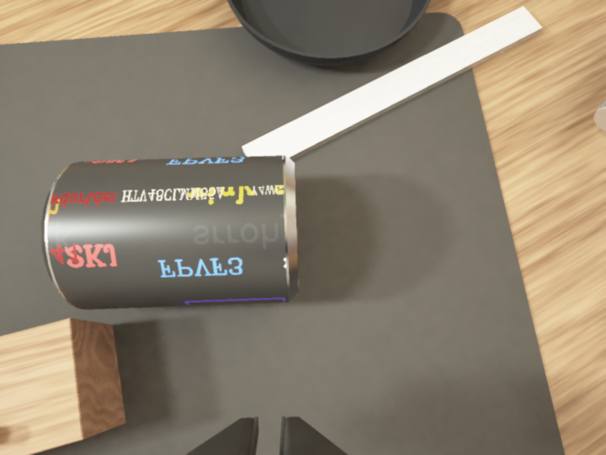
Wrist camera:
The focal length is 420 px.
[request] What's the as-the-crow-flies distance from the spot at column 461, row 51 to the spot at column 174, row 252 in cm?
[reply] 23 centimeters
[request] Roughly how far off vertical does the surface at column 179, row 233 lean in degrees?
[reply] 71 deg
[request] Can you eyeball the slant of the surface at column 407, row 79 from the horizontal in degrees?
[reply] 0 deg
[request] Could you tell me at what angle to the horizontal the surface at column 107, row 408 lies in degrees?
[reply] 90 deg
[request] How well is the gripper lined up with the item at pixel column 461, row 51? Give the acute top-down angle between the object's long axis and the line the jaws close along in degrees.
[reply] 28 deg
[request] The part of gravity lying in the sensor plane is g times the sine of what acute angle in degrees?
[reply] 17 deg
